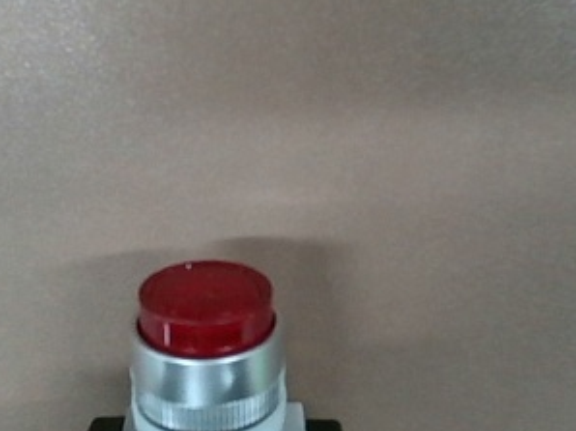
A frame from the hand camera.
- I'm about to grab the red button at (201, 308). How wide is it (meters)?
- Approx. 0.023 m.
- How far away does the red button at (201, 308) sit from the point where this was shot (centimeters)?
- Approx. 12.9 cm.
